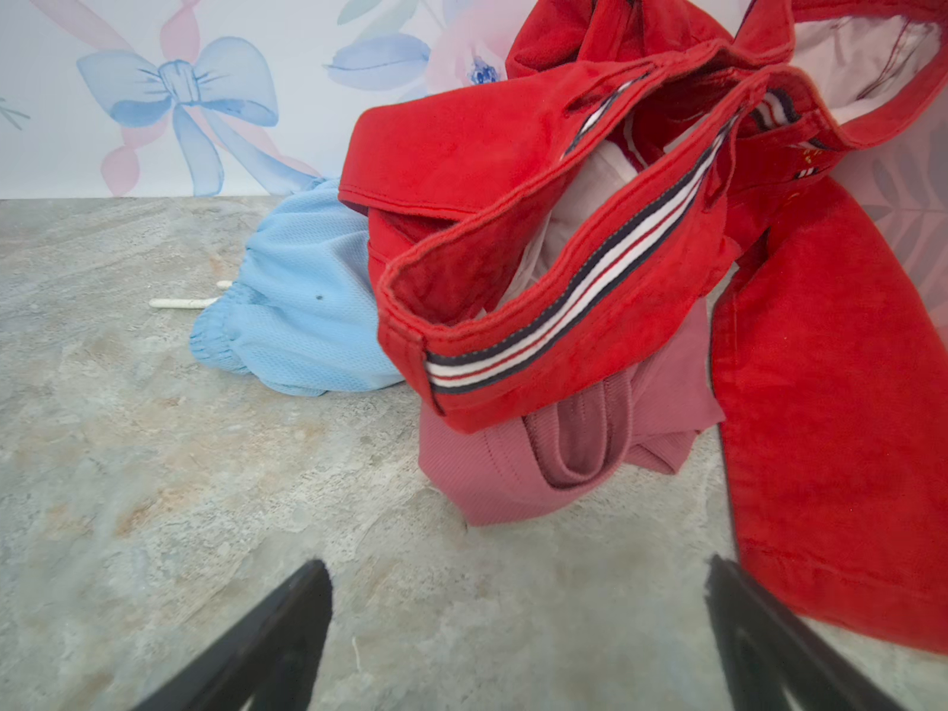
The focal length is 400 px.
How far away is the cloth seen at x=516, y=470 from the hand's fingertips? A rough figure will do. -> 0.05 meters.
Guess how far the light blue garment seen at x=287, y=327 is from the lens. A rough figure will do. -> 0.20 meters.
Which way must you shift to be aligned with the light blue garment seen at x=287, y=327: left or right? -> Left.
